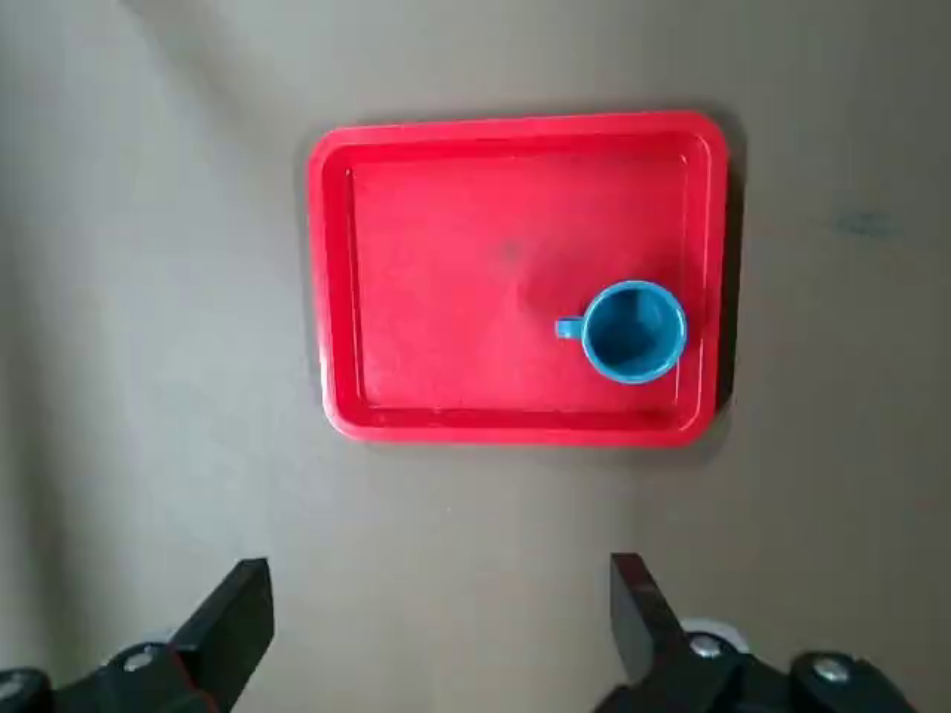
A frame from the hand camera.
Which side of the blue cup do I put my fingers on to slide it farther from the gripper, right or left, in the camera view?
=> left
Suppose a robot must pull the blue cup, not push it, so it lines up with the image centre. Which side of the blue cup should the gripper hold, left or right?
=> left
